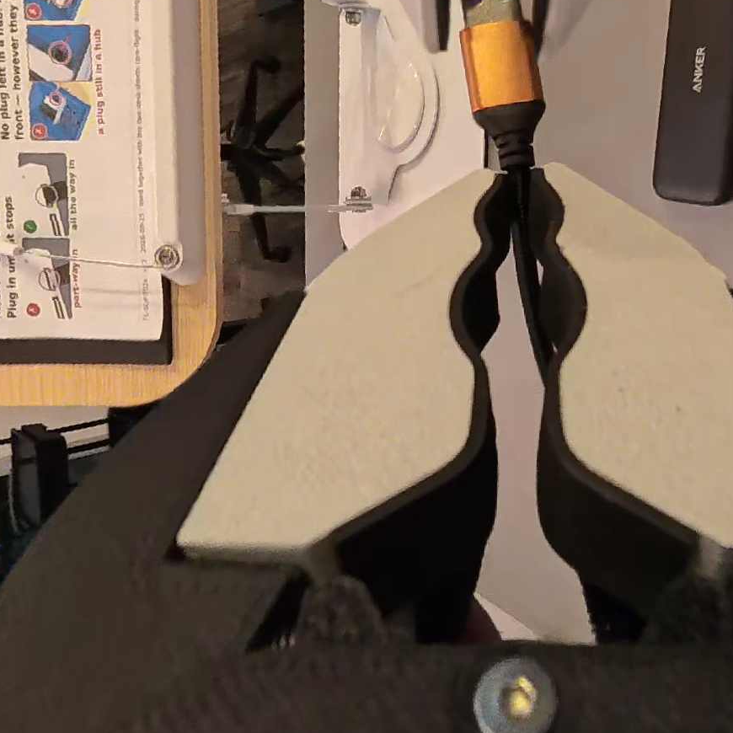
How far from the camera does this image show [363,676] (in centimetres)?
5.7

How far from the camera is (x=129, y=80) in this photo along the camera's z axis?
13.30 inches

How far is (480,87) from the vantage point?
125 mm

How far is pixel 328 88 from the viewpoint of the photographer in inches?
21.08

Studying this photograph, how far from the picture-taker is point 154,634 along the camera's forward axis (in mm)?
68

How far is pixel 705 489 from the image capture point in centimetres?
6.6

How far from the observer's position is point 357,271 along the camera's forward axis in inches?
3.91

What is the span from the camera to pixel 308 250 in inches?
23.62
